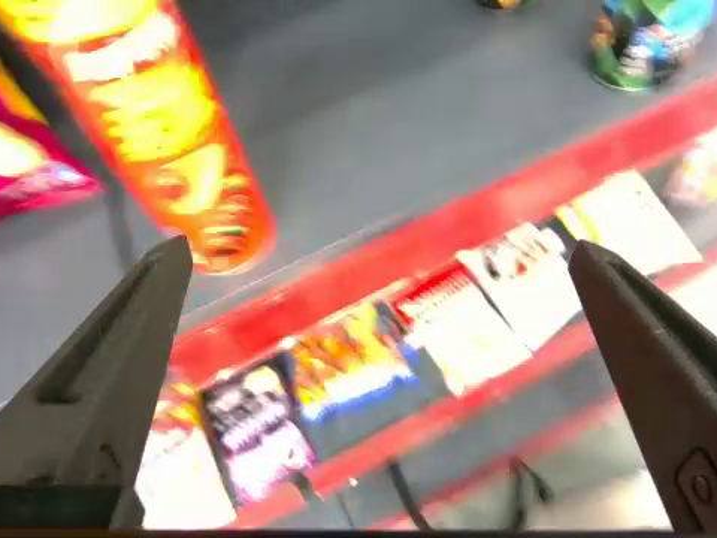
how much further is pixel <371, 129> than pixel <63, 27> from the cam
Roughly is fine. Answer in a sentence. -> It's 20 cm farther away.
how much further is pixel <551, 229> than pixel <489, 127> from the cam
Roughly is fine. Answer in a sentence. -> It's 43 cm farther away.
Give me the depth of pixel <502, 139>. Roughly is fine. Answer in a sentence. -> It's roughly 35 cm from the lens.
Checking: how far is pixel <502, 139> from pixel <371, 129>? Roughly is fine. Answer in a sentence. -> I'd say 10 cm.
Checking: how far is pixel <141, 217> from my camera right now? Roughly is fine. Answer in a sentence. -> The depth is 37 cm.
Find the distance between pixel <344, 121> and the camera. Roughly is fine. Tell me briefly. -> Roughly 39 cm.
